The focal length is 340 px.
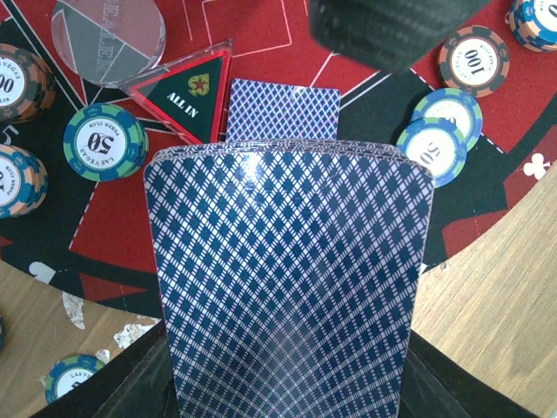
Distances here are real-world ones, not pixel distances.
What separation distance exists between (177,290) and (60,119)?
0.574ft

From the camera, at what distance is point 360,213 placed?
0.211 feet

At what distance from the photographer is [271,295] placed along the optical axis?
0.071 meters

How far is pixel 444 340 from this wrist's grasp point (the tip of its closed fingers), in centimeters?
15.1

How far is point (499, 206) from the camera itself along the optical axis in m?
0.198

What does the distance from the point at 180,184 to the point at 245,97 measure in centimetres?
14.0

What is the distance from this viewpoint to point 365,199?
6.3cm

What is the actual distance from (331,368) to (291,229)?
0.035 m

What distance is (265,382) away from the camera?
0.258ft

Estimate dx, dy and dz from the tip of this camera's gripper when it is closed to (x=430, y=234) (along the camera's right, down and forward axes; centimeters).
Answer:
(8.8, -2.1, 10.2)

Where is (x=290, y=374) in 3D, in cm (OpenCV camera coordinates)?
(0.3, 3.7, 7.8)

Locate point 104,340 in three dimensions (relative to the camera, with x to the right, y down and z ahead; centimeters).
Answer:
(-10.1, 7.6, 19.9)

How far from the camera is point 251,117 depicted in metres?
0.191

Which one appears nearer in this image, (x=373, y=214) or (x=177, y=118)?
(x=373, y=214)

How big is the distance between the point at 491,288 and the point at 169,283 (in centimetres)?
20.1

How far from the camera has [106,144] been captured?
7.00 inches

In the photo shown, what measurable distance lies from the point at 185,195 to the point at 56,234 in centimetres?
17.1

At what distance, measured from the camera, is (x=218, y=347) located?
76 mm

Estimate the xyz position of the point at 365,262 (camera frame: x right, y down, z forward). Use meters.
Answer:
(0.017, 0.010, 0.067)

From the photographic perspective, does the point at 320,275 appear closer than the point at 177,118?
Yes

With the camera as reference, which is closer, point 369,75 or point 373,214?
point 373,214

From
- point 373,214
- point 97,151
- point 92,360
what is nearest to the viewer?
point 373,214

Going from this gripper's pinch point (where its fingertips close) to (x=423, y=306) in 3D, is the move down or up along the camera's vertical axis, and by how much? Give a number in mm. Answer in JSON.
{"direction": "down", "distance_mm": 22}

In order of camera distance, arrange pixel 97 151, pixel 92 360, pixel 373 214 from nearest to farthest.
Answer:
pixel 373 214 → pixel 97 151 → pixel 92 360

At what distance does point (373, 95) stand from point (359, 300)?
6.19 inches

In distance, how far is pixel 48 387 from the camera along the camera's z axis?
0.198 meters

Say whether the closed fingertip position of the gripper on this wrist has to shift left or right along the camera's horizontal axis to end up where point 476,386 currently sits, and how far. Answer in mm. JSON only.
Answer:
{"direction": "right", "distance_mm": 33}
